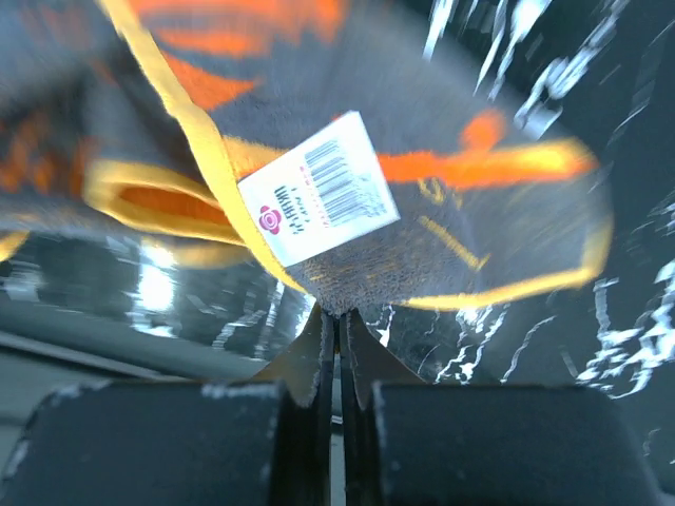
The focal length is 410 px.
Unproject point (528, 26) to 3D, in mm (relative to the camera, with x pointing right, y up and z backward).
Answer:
(107, 131, -233)

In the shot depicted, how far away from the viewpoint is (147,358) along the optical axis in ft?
0.94

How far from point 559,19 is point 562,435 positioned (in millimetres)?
272

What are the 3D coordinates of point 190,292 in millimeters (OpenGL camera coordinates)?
(-100, -23, -272)

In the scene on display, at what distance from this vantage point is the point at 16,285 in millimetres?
267

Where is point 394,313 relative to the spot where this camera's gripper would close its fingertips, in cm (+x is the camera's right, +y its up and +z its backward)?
(3.8, -1.9, -13.0)

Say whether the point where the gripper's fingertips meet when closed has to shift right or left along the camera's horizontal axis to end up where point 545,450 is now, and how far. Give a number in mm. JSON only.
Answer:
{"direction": "right", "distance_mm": 17}

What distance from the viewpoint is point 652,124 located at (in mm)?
250

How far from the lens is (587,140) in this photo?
0.824 feet

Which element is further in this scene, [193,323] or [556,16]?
[193,323]

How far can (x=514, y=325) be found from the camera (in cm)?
28.5

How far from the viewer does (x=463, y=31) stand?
0.763ft

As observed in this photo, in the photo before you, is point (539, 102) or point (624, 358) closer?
point (539, 102)

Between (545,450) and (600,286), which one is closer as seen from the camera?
(545,450)

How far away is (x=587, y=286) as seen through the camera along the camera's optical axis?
0.910 feet

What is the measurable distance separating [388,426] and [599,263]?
288 mm

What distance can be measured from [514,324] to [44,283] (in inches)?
12.41

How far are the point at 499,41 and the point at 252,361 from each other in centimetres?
25.4

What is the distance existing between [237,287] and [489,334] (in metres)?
0.17

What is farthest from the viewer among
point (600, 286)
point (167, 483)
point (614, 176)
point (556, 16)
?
point (600, 286)

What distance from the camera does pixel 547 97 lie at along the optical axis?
244mm

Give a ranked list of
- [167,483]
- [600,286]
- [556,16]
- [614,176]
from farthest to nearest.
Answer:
1. [600,286]
2. [614,176]
3. [556,16]
4. [167,483]

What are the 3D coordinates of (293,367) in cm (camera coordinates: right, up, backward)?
(-1.0, -2.3, -8.7)

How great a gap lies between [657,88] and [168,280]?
0.32 meters

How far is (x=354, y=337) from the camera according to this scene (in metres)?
0.10

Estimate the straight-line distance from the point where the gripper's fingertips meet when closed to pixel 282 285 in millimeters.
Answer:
128

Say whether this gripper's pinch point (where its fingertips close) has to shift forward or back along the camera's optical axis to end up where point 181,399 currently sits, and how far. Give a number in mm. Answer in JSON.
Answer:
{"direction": "back", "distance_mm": 116}
